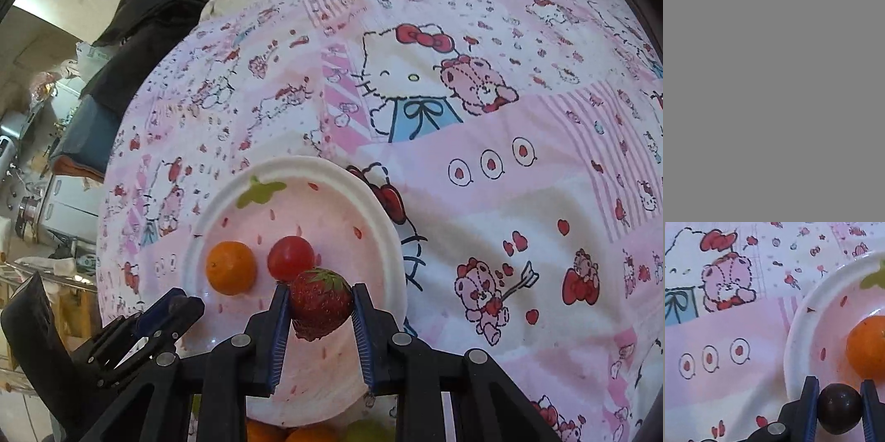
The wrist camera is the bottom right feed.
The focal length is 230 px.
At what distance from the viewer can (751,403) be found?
14.4 cm

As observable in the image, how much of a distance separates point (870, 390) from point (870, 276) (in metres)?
0.10

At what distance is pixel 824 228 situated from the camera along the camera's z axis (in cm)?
19.9

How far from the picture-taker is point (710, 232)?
0.740 feet

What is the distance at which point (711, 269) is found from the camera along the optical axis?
188mm

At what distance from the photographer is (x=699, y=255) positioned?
0.688 ft

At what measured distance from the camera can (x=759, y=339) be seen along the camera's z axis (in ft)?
0.51

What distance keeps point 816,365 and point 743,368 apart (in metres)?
0.05

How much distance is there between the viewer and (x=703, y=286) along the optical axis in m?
0.18

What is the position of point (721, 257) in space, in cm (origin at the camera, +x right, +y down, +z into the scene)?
(-5.1, -6.5, 19.7)

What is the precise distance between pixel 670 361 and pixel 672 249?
129 millimetres

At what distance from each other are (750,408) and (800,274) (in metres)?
0.11

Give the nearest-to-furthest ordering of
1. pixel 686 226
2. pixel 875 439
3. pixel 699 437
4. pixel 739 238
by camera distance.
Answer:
pixel 875 439, pixel 699 437, pixel 739 238, pixel 686 226

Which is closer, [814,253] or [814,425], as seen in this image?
[814,425]

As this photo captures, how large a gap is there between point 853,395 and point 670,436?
13.2 centimetres

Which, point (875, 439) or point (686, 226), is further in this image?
point (686, 226)

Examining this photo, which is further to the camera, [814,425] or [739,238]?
[739,238]

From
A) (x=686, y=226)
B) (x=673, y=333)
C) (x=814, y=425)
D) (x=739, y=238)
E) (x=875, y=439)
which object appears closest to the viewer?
(x=875, y=439)

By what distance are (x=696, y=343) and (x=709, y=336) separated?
12 mm

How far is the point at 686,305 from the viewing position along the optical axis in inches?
6.84

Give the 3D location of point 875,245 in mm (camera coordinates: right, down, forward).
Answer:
(84, -76, 174)

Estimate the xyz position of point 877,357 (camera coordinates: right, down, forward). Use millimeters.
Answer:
(60, 15, 124)

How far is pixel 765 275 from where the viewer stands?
0.588 ft
